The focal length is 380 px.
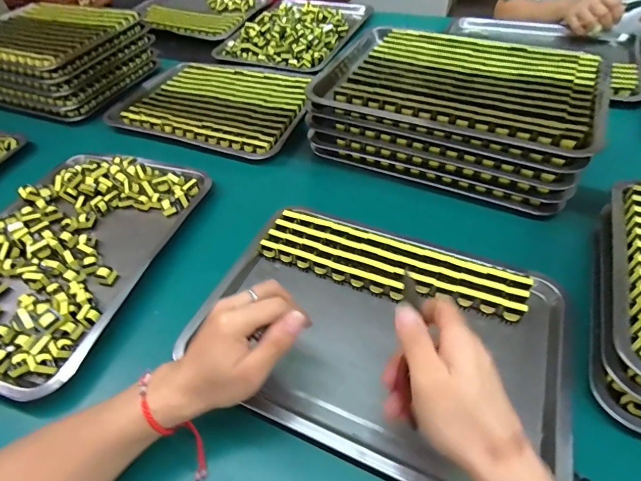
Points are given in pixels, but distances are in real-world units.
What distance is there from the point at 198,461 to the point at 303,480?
96 millimetres

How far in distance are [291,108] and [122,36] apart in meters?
0.416

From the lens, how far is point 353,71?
610 mm

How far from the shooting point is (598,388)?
0.371 metres

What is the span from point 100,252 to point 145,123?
0.301m

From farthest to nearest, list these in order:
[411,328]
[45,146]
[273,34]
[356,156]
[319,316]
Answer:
[273,34] > [45,146] > [356,156] > [319,316] > [411,328]

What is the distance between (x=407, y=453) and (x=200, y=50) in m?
1.019

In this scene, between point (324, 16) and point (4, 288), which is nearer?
point (4, 288)

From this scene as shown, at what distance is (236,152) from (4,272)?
0.379m

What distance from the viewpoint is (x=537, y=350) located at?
0.421 metres

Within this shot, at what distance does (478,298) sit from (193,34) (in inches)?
38.73

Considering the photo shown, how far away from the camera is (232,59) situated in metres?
0.913

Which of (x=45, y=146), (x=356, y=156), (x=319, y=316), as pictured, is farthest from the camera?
(x=45, y=146)

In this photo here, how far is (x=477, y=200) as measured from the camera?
0.602 metres

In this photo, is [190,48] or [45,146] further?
[190,48]

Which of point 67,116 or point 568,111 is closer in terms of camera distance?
point 568,111

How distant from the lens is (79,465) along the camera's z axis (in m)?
0.284

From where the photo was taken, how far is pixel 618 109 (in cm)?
70.0

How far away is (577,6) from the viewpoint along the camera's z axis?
85.0 cm

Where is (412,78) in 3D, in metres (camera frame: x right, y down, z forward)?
(0.135, -0.241, 0.589)

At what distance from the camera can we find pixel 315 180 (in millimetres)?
687

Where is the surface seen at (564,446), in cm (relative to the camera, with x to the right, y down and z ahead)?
(20.9, 17.7, 33.2)

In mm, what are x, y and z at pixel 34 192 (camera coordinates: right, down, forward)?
(-438, -72, 570)
